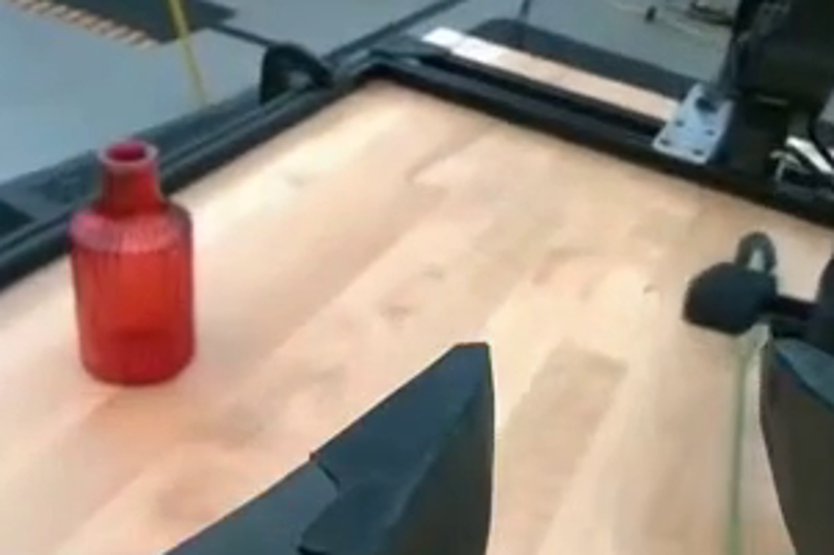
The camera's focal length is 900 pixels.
Could you tell me how long the vase located at (128, 227) is in the real world?
Physically, the vase located at (128, 227) is about 13.1 centimetres in length.
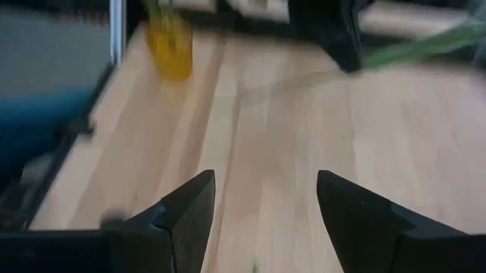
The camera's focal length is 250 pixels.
Could you tell me how long the yellow vase is in the real world?
Physically, the yellow vase is about 10.1 centimetres in length.
